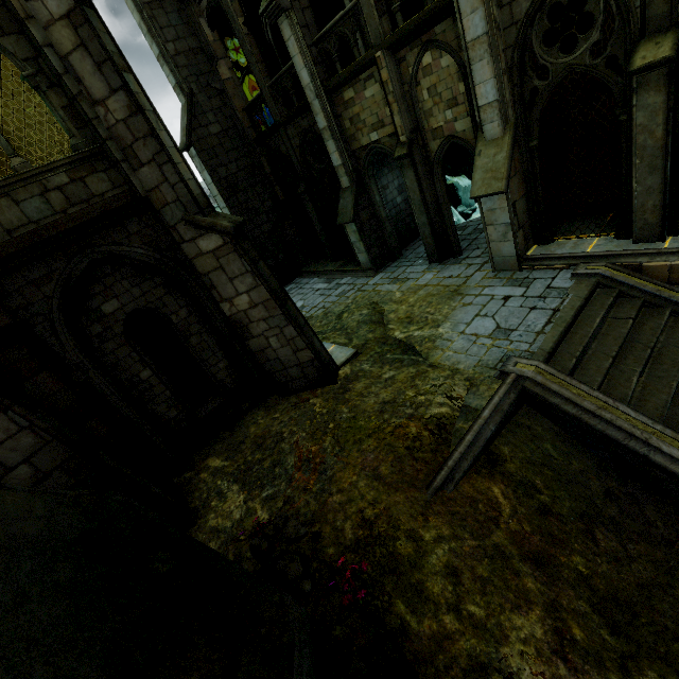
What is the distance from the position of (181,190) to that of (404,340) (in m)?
6.25

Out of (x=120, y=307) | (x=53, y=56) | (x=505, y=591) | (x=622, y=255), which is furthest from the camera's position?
(x=622, y=255)

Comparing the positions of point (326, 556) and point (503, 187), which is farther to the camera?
point (503, 187)

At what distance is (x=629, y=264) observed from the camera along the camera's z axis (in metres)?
7.93

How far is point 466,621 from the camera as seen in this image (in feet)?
13.6

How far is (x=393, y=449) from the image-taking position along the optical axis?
6.00 metres

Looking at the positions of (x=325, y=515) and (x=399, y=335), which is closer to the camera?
(x=325, y=515)

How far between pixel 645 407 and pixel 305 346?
6.61 m

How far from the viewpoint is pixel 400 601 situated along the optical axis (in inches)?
169

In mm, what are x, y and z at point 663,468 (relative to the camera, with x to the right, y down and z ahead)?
(5568, 2214, 5832)

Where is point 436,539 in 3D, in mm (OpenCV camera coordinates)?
(1359, 2800, 4754)

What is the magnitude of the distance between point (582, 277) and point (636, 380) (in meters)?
3.04

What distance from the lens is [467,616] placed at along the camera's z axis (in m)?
4.18

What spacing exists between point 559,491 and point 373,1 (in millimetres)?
12392

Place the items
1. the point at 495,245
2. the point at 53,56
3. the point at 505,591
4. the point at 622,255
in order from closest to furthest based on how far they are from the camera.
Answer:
1. the point at 505,591
2. the point at 53,56
3. the point at 622,255
4. the point at 495,245

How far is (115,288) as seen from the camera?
22.3 feet

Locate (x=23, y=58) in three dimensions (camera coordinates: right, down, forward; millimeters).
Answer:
(-4968, -4417, 5344)

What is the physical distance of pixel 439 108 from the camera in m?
9.66

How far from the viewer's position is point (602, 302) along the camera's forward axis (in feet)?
25.2

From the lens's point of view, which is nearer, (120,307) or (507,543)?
(507,543)

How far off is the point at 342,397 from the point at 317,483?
2286 millimetres

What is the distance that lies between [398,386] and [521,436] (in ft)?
8.21

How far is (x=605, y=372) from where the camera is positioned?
6.46m
